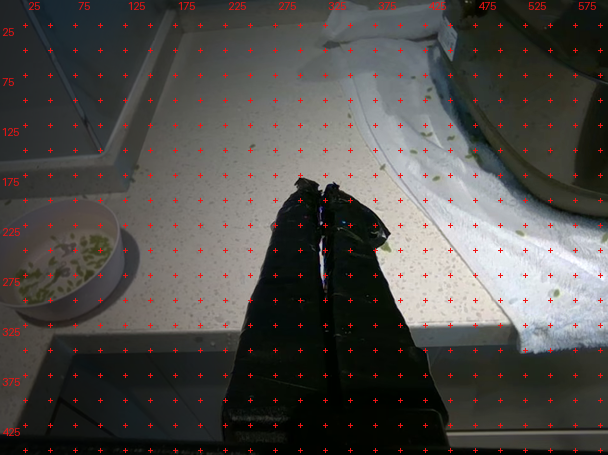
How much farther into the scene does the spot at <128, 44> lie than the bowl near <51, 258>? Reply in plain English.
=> By about 15 centimetres.
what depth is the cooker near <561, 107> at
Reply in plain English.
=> 33 centimetres or so.
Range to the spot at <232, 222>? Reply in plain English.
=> Estimated at 42 centimetres.
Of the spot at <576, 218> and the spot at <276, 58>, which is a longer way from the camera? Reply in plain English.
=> The spot at <276, 58> is further away.
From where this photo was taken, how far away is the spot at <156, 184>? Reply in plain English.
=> Somewhere near 47 centimetres.
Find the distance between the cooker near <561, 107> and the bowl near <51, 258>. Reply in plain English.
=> Roughly 46 centimetres.
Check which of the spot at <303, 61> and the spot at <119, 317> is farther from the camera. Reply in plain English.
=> The spot at <303, 61> sits farther back.
